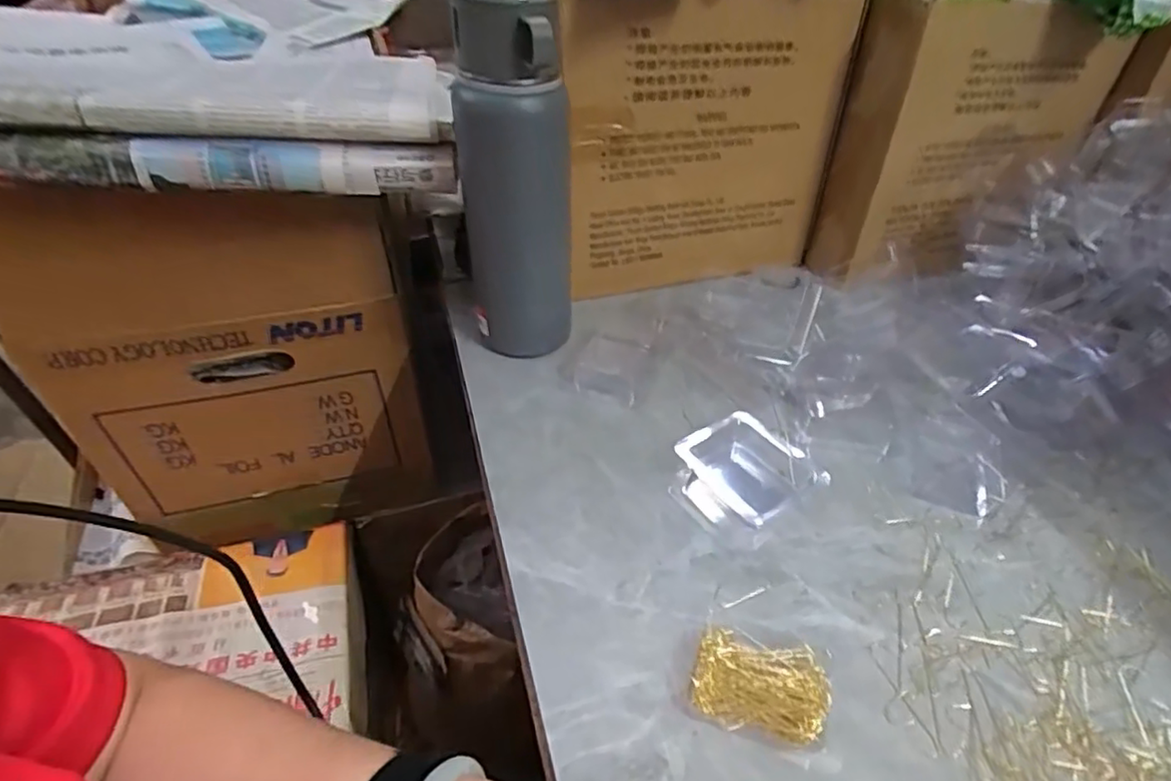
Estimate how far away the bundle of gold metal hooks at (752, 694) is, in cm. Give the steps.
Edges: (691, 671), (832, 704)
True size ≈ 7.9 cm
Size in pixels = sqrt((832 - 691)^2 + (704 - 671)^2) = 145 px
Focal length ≈ 620 px
Distance = focal length * true size / size in pixels = 620 * 7.9 / 145 = 33.8 cm
